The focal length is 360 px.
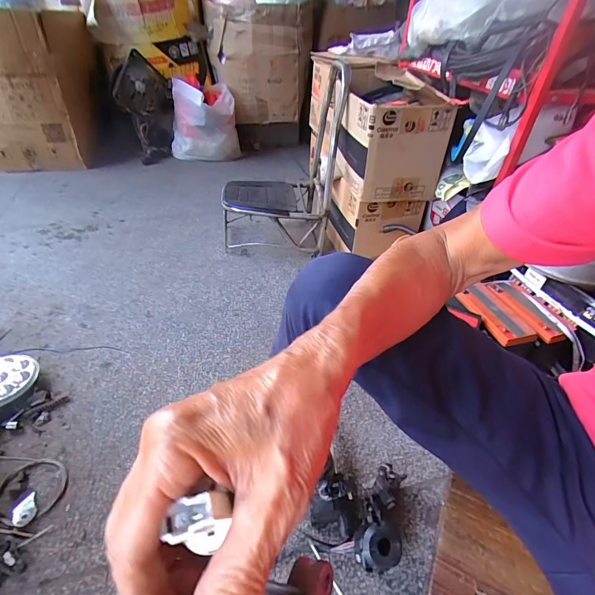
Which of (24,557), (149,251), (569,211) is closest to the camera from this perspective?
(569,211)

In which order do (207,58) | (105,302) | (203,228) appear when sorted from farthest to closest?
(207,58) → (203,228) → (105,302)

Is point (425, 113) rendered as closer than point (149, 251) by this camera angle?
Yes

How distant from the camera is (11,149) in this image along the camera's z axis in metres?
1.44

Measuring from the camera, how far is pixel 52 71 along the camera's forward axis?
4.350 feet

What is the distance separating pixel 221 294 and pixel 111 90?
111.8 centimetres

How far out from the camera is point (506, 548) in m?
0.41

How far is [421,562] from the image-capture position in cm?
54.6

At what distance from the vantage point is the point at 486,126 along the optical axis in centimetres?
77.4

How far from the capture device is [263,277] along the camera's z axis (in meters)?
1.09

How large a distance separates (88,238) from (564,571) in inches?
52.30

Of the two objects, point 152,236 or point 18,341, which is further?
point 152,236

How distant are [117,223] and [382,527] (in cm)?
120.4

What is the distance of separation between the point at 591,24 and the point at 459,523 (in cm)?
81.1

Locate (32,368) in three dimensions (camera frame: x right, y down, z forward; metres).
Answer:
(-0.541, 0.145, 0.744)

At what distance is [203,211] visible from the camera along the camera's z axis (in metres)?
1.35

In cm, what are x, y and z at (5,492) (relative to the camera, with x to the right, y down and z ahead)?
(-46.8, 31.3, 58.3)

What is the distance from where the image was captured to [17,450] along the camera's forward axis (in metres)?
0.64

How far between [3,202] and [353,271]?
152.7 cm

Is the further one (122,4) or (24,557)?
(122,4)

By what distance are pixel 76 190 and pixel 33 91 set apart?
0.35 m

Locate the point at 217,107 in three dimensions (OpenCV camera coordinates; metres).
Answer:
(-0.323, -0.772, 1.480)

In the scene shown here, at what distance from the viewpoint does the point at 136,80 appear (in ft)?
4.73
